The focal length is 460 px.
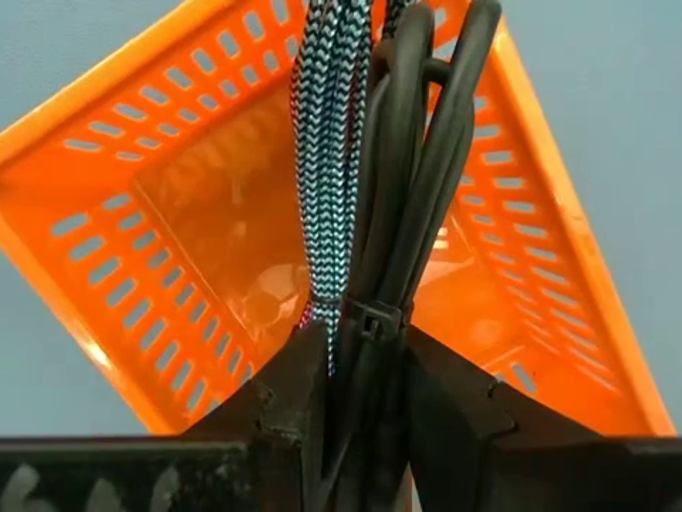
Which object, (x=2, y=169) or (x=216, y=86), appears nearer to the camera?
(x=2, y=169)

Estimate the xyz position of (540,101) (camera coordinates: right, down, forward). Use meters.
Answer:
(0.062, -0.048, 0.145)

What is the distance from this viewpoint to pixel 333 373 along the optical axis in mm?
89

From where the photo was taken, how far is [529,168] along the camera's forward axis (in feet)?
0.355

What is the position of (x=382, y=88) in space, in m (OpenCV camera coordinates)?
(0.008, -0.032, 0.088)

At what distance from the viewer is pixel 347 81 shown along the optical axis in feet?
0.312

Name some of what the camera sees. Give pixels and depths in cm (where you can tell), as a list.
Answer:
- black-and-white braided strand (323, 142)
- basket (158, 214): 14.6 cm
- folded black cable (408, 157)

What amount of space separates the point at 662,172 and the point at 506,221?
0.065 meters

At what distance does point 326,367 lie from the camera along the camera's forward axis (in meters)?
0.083

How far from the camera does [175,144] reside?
138 millimetres

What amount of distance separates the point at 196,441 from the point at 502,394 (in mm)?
52

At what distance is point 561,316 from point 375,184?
0.259 feet

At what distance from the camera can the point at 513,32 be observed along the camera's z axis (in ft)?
0.460

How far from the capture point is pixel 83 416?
6.33 inches

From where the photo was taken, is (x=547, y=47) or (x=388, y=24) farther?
(x=547, y=47)

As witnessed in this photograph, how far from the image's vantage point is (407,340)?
9.4cm

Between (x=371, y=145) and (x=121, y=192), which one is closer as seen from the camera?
(x=371, y=145)

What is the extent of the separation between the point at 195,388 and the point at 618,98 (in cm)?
15.6
